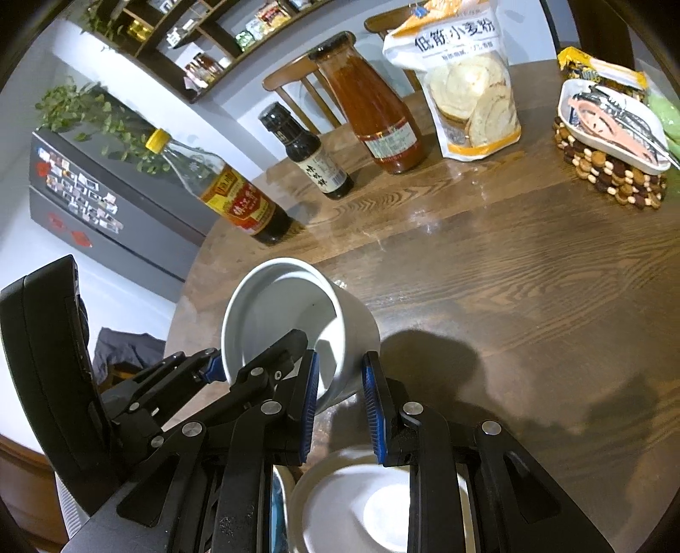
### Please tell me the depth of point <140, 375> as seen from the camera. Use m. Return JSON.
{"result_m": 0.133}

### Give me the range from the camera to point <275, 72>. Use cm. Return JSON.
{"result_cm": 77.1}

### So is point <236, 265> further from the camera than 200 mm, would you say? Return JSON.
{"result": true}

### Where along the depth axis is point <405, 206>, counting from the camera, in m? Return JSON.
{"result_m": 0.274}

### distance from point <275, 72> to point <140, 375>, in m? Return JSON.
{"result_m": 1.149}

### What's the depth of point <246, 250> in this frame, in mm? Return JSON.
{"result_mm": 431}

